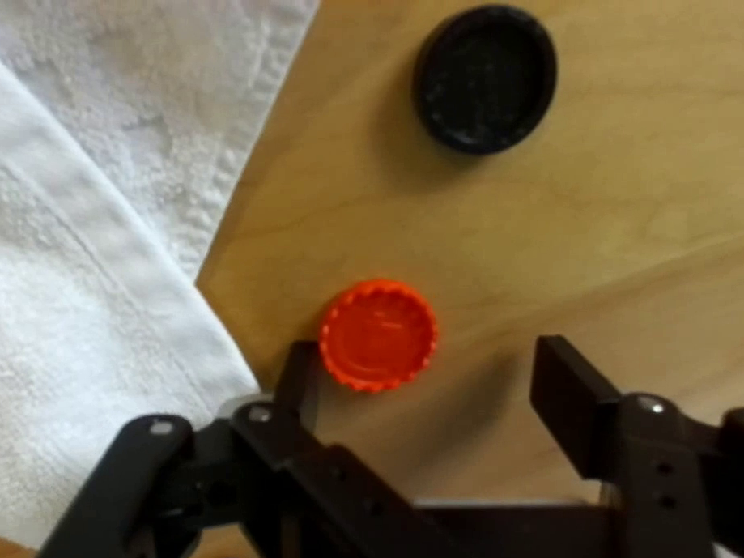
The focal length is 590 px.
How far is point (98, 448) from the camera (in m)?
0.140
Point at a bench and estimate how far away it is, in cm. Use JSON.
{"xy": [689, 163], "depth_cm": 15.0}
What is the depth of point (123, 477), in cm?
10.0
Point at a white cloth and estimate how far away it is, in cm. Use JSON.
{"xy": [2, 284], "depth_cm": 12.8}
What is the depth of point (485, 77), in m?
0.129
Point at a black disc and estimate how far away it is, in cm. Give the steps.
Pixel: (486, 80)
Opposite edges: (412, 80), (556, 80)
Span in the image = 556 - 412 = 144 px
Real span: about 3.1 cm
Distance from the camera = focal length * real span / span in the image = 590 * 3.1 / 144 = 12.7 cm
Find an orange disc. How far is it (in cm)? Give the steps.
Pixel: (378, 336)
Opposite edges: (318, 347), (436, 323)
Span in the image = sqrt((436 - 318)^2 + (347 - 323)^2) = 120 px
Real span: about 3.1 cm
Distance from the camera = focal length * real span / span in the image = 590 * 3.1 / 120 = 15.2 cm
